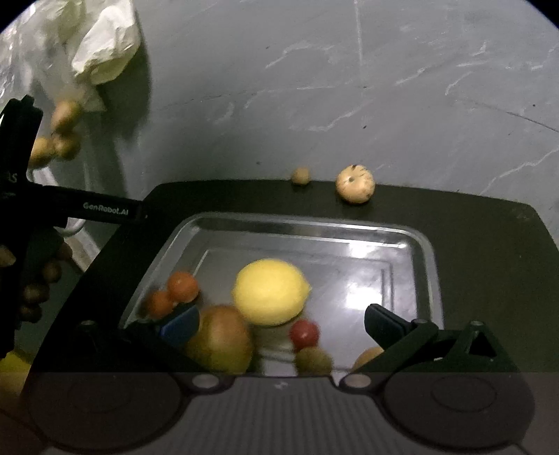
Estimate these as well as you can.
Give the pixel coordinates of a smaller tan ball.
[301, 176]
The spot at [400, 143] or the spot at [159, 441], which one's closer?
spot at [159, 441]
Where in the image do you see the metal tray, and how far from the camera (in cm)?
[424, 245], 26 cm
From the camera's point of view, is the red cherry tomato at pixel [304, 334] or the spot at [380, 155] farther away?
spot at [380, 155]
What is the distance between the camera and the spot at [226, 225], in cm? No need to be exact. Digits only.
34
